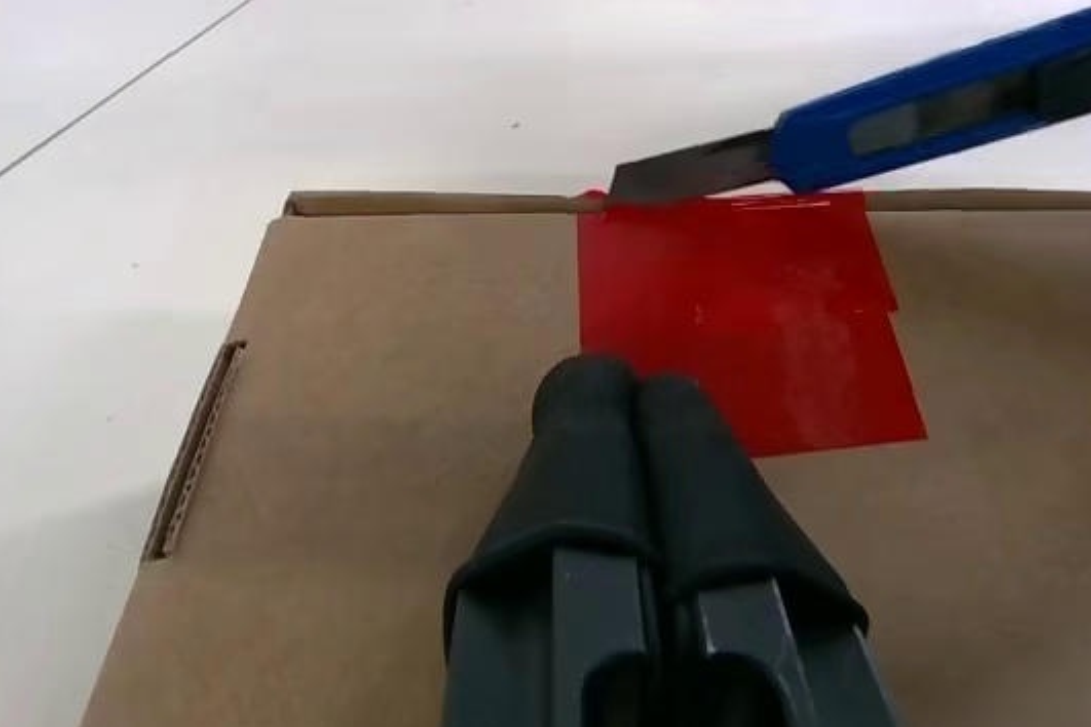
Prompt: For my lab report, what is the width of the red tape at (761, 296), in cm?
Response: 4.7 centimeters

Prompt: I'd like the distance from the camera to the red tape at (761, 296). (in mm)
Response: 128 millimeters

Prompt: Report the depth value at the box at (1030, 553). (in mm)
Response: 96 millimeters

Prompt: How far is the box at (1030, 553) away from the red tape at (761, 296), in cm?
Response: 5.2 centimeters

